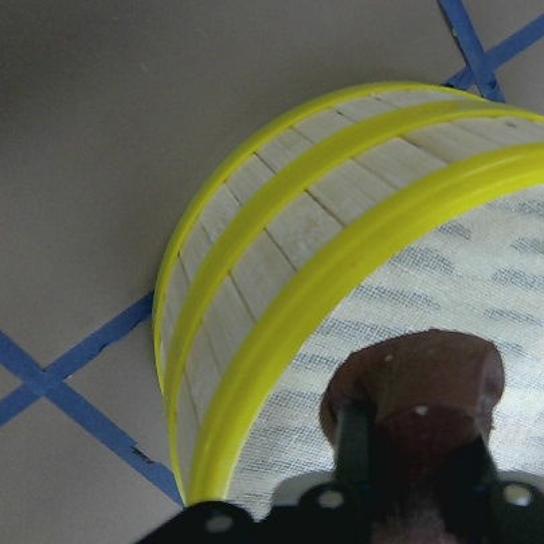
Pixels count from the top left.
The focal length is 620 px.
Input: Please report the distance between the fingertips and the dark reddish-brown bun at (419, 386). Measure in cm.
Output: 2.4 centimeters
